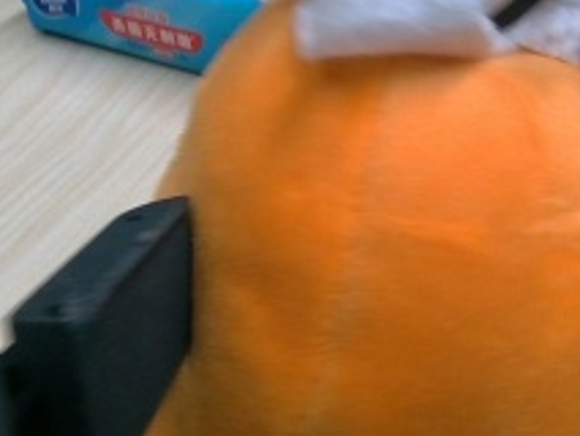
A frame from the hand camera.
<question>the depth at the spot at (4, 227)?
[A] 251 millimeters
[B] 466 millimeters</question>
<answer>A</answer>
<question>the depth at the spot at (518, 333)?
[A] 83 millimeters
[B] 136 millimeters</question>
<answer>A</answer>
<question>the depth at the spot at (409, 260)?
[A] 166 millimeters
[B] 327 millimeters
[C] 85 millimeters</question>
<answer>C</answer>
<question>the depth at the spot at (575, 276)?
[A] 84 millimeters
[B] 124 millimeters</question>
<answer>A</answer>
<question>the depth at the spot at (412, 312)?
[A] 84 millimeters
[B] 45 millimeters</question>
<answer>A</answer>
<question>the depth at the spot at (134, 200)?
[A] 477 millimeters
[B] 257 millimeters</question>
<answer>B</answer>
